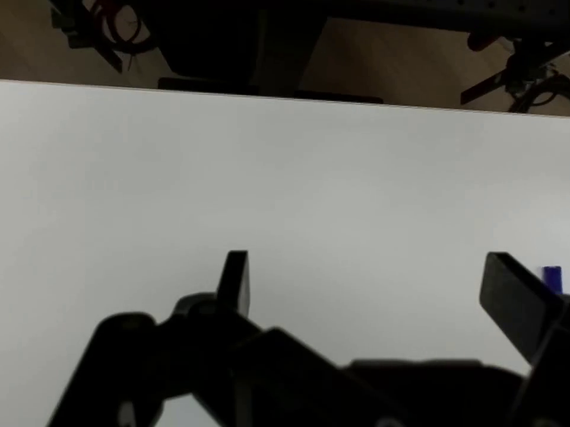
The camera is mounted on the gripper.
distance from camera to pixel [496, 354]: 19.5 inches
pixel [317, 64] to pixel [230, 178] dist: 35.2 inches
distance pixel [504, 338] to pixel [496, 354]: 0.8 inches
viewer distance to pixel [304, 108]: 18.6 inches
